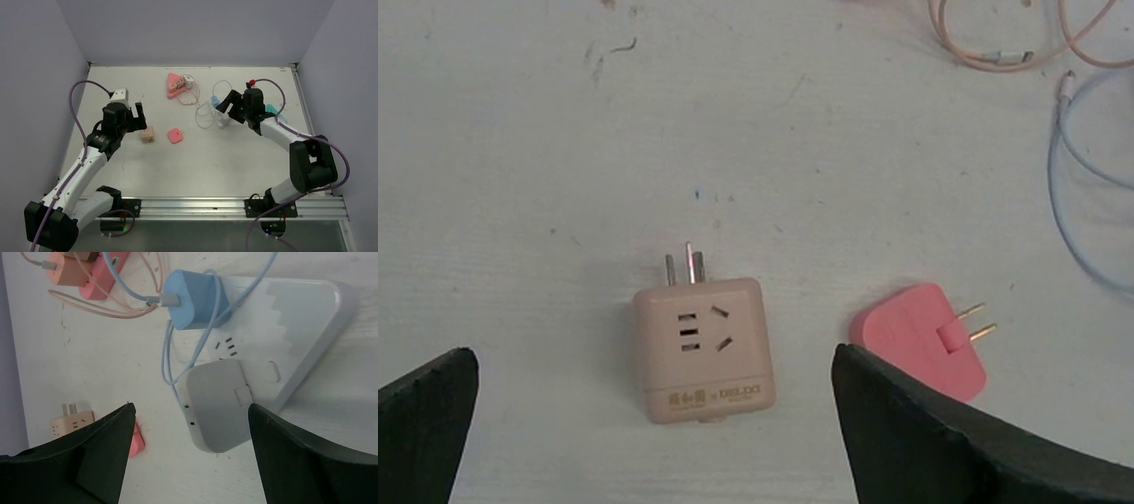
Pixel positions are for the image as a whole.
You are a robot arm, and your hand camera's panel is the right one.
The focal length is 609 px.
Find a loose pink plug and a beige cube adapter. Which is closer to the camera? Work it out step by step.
Loose pink plug: at (926, 339), depth ≈ 31.5 cm
Beige cube adapter: at (705, 350), depth ≈ 25.4 cm
Depths: 25.4 < 31.5
Closer to the camera: beige cube adapter
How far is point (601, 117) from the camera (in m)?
0.323
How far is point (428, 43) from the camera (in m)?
0.315
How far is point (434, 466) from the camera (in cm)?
12.0
